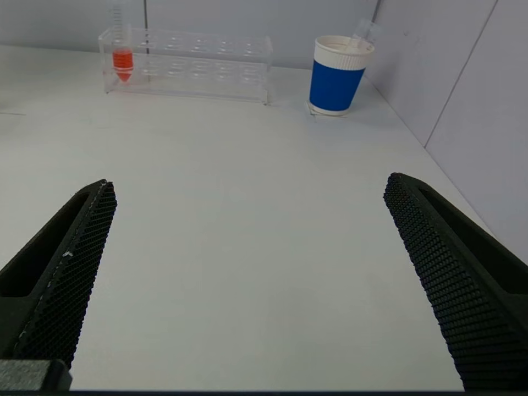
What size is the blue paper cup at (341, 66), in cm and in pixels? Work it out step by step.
True size ≈ 11.0 cm
Opposite edges: (337, 115), (345, 36)
Size in pixels = sqrt((345 - 337)^2 + (115 - 36)^2) = 79 px
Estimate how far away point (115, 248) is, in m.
0.286
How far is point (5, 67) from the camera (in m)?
0.570
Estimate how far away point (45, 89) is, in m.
0.511
